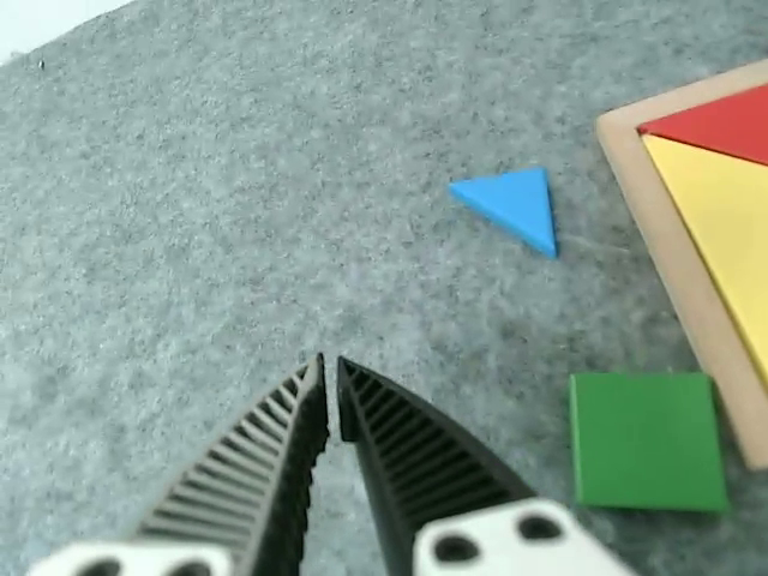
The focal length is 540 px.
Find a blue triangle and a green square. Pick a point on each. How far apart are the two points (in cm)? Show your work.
Blue triangle: pixel (515, 205), depth ≈ 18.7 cm
Green square: pixel (647, 439), depth ≈ 14.6 cm
Offset in the image plane ≈ 7.4 cm
Depth offset = 18.7 - 14.6 = 4.1 cm
Total distance = √(offset in the image plane² + depth offset²) = √(7.4² + 4.1²) = 8.5 cm
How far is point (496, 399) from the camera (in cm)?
17.3
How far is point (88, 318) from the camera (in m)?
0.242
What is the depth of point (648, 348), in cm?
16.5
